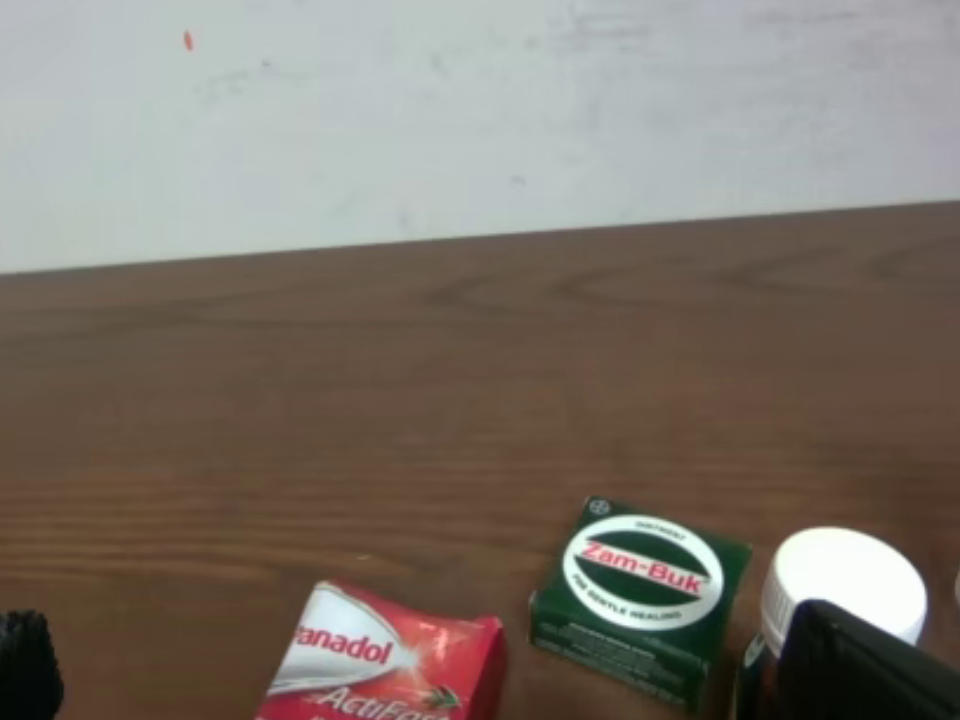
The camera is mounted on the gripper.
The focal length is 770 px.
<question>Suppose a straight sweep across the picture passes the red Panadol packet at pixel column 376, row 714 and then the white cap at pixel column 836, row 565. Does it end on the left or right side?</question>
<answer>Right</answer>
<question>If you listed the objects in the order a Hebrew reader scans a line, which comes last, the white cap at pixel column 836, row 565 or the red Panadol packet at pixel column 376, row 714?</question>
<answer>The red Panadol packet</answer>
